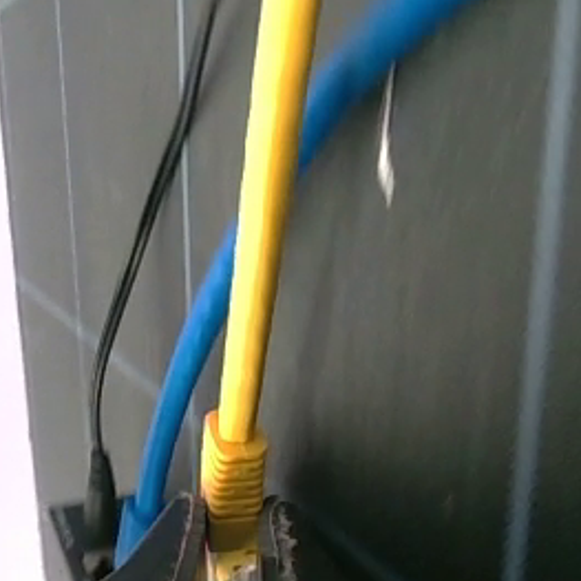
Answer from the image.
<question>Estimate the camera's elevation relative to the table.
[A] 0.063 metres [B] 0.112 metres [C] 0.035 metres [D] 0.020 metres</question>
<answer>A</answer>
